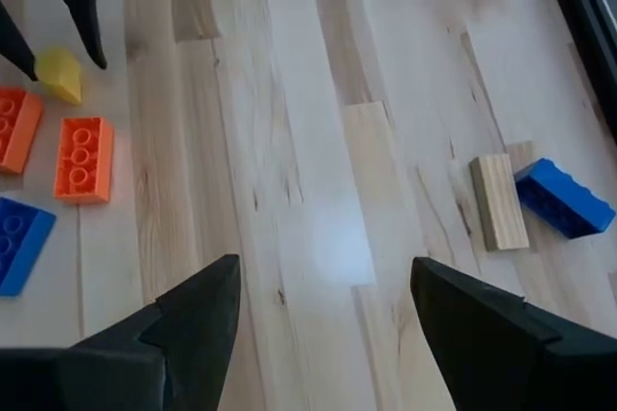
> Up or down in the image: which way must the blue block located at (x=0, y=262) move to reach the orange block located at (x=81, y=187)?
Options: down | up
up
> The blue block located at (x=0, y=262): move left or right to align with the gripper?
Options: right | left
right
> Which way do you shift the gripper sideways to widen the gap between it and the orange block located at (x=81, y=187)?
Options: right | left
right
